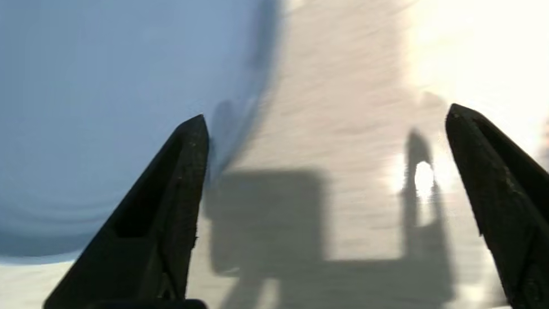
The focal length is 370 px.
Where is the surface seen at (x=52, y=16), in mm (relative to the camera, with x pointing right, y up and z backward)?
(-110, 69, -185)

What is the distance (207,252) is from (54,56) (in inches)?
4.80

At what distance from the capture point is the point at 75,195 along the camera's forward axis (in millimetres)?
182

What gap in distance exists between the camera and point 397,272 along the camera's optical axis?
0.490ft

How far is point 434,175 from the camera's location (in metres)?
0.147

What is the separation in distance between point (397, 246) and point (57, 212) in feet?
0.526

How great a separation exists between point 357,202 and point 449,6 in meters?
0.090

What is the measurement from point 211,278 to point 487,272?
0.116 meters

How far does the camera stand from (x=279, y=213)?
16.1cm

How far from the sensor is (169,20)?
6.76 inches

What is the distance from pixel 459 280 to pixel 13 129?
0.220m

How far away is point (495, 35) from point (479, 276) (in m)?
0.097

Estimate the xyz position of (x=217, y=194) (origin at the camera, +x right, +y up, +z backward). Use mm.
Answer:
(-25, -18, -168)

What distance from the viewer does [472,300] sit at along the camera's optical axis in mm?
142

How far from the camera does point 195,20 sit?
16.9cm

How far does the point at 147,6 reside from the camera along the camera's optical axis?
0.174 meters

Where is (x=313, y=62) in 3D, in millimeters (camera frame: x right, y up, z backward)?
(17, 40, -159)

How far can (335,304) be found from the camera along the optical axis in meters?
0.154
